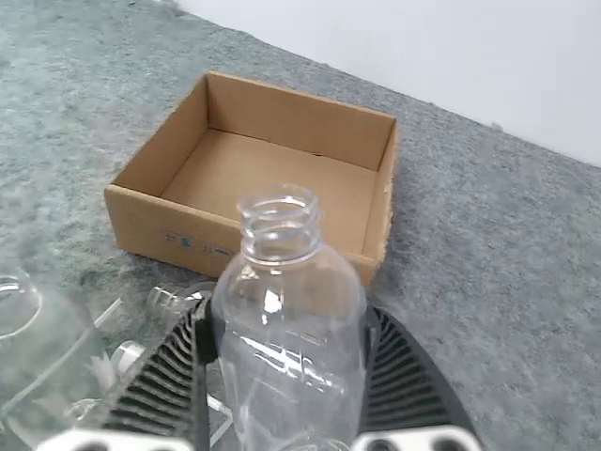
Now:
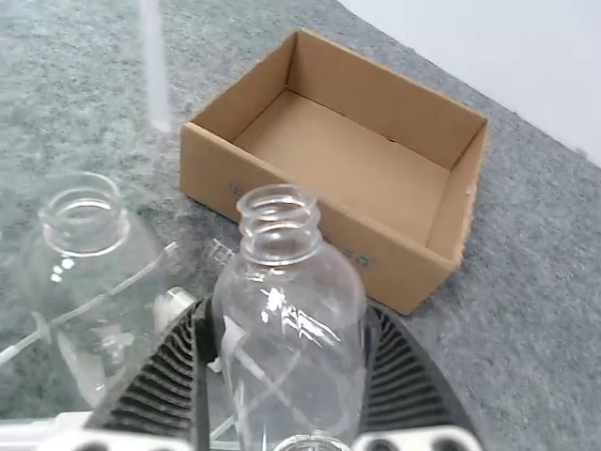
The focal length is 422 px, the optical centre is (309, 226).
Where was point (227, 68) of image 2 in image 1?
[150, 120]
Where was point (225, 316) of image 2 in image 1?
moved
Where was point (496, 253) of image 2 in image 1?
[430, 238]
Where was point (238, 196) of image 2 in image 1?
[173, 242]
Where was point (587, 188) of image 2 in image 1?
[508, 159]
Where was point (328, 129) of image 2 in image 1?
[256, 157]
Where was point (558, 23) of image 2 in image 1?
[447, 15]
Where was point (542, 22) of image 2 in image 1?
[433, 17]
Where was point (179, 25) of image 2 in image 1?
[98, 89]
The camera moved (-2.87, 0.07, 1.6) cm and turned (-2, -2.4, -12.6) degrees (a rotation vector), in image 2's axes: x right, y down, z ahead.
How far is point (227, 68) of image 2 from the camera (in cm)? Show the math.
Same point in image 1: (150, 120)
Lens distortion: small
Corrected for the turn = (150, 120) rotated by (2, 2.4, 12.6) degrees = (196, 76)
Disparity in x = 196 - 227 = -31 px
Pixels from centre = 196 - 309 = -113 px
Depth = (focal length × move right - pixels from centre × move ahead) / disparity = (422 × (-2.87) - (-113) × 1.6) / (-31) = (-1211.14 - (-180.8)) / (-31) = -1030.34 / (-31) = 33.2 cm
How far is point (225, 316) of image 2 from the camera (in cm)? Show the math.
Same point in image 1: it moved, so can't triangulate
Depth ≈ 11.5 cm
